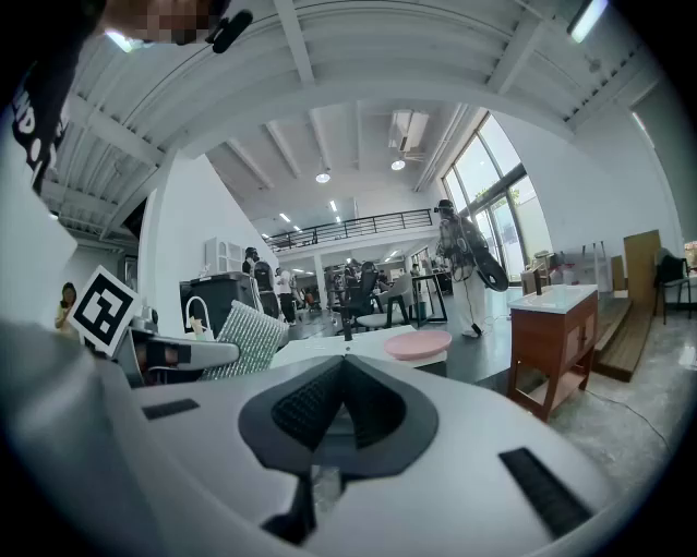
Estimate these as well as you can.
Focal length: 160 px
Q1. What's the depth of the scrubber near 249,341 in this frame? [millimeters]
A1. I'd estimate 192 mm.

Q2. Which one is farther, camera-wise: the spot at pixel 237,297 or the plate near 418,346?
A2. That would be the spot at pixel 237,297.

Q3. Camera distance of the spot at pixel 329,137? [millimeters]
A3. Estimated at 4174 mm.

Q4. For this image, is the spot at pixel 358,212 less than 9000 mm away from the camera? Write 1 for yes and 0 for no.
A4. 1

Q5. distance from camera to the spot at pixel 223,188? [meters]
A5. Looks like 2.599 m.

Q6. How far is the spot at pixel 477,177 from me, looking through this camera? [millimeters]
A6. Depth: 3487 mm.

